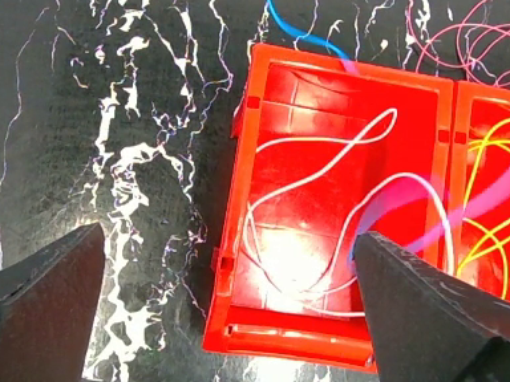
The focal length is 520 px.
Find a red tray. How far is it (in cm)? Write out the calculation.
Location: (300, 93)
Edges: (306, 360), (352, 75)
Size in the image = √((352 - 306)² + (360 - 75)²) = 289 px
Real size ≈ 17.2 cm
Distance from the camera = focal length × real size / size in the image = 520 × 17.2 / 289 = 30.9 cm
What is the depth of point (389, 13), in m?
0.387
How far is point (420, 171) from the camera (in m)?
0.305
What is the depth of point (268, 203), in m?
0.357
